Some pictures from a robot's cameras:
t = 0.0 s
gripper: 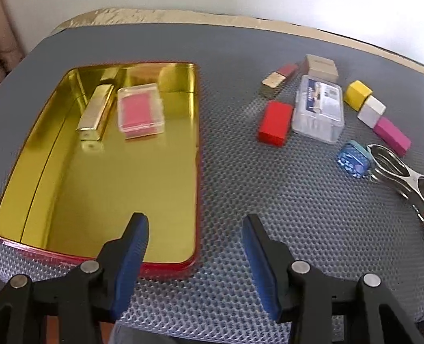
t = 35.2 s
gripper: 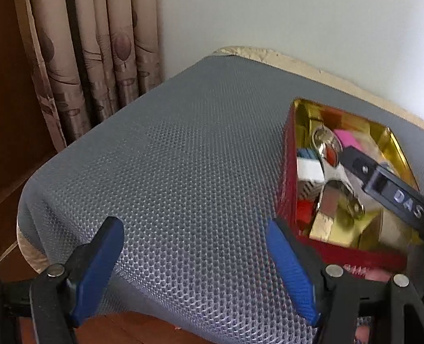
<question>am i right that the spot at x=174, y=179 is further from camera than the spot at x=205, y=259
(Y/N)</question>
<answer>Y</answer>
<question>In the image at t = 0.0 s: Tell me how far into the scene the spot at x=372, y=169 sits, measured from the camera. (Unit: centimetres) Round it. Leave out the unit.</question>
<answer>28</answer>
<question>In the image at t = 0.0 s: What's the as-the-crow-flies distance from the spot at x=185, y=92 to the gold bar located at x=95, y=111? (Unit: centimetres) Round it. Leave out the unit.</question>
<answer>12</answer>
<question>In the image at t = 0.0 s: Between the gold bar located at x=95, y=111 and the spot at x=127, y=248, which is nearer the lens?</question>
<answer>spot at x=127, y=248</answer>
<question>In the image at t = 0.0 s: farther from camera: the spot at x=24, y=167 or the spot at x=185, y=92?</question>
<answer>spot at x=185, y=92</answer>
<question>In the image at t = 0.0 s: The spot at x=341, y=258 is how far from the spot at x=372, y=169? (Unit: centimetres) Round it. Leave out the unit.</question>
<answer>13</answer>
